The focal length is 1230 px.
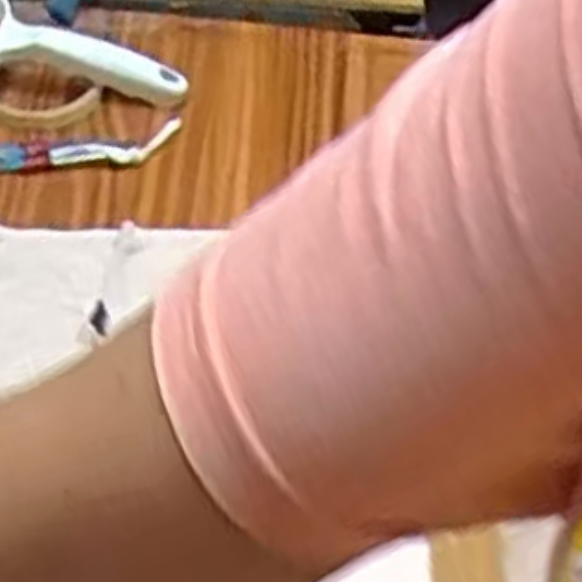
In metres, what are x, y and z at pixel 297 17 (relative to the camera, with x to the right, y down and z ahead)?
(0.005, -0.203, 0.897)

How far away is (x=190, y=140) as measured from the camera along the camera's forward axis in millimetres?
798

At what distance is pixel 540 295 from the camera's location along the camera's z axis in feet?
0.796

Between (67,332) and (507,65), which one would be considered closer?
(507,65)

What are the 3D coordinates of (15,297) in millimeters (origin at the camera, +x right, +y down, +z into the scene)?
(-151, 3, 673)

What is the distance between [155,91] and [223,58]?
71mm

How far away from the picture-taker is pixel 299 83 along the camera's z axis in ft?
2.812

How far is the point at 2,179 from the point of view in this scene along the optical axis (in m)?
0.752

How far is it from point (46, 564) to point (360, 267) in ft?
0.336

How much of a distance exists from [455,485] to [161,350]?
0.233ft

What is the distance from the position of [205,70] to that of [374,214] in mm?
620

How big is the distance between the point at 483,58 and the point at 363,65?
634mm

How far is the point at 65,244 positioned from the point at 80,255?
0.58 inches

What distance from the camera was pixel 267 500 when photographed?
26.4cm

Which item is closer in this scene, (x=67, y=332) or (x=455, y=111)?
(x=455, y=111)

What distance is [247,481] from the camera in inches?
10.30

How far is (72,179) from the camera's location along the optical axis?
762mm

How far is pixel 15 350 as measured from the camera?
649mm

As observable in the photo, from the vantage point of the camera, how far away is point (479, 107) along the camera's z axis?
0.817 feet

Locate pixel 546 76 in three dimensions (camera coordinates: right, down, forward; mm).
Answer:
(50, -42, 239)

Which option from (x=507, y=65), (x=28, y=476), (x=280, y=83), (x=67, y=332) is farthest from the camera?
(x=280, y=83)

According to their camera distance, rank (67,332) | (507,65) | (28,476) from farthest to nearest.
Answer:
(67,332) > (28,476) > (507,65)
